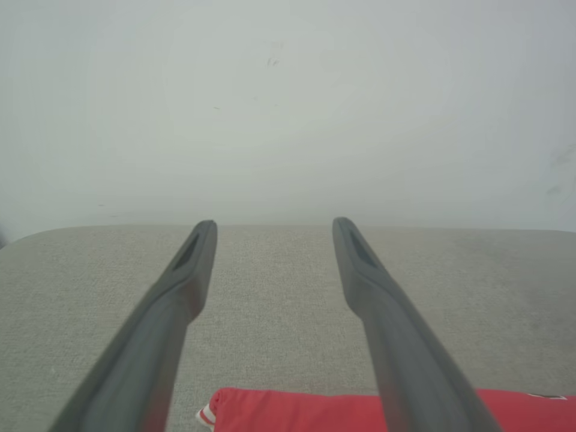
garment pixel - (296, 410)
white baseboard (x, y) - Not in the image
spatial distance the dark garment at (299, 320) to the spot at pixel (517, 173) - Not found
